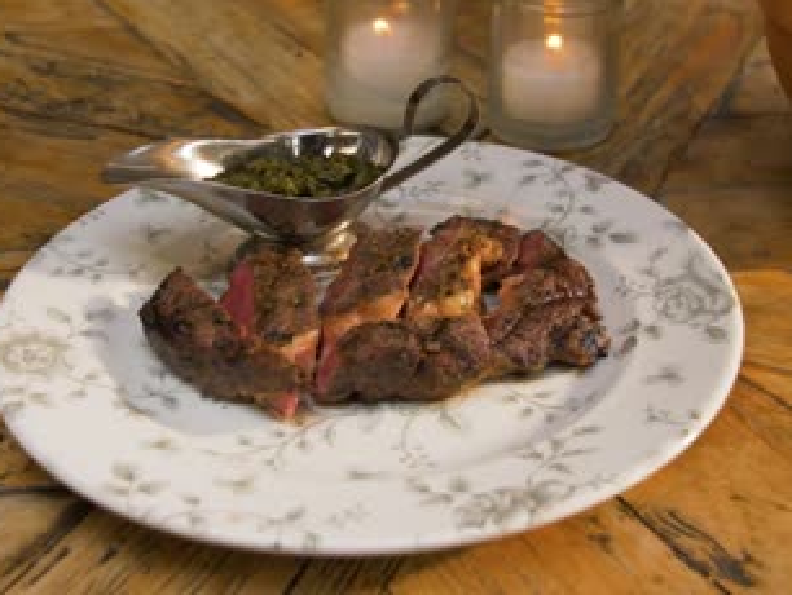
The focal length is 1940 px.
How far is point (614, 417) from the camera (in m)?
0.64
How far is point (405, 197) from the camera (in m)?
0.80
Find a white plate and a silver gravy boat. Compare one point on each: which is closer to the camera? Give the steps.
White plate: pixel (366, 448), depth: about 63.9 cm
Silver gravy boat: pixel (288, 210), depth: about 74.0 cm
Depths: 63.9 < 74.0
Answer: white plate
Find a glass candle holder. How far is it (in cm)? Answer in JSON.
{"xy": [555, 53], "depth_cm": 85.6}
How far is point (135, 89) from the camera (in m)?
0.92
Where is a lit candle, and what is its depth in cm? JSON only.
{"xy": [384, 71], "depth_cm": 88.1}
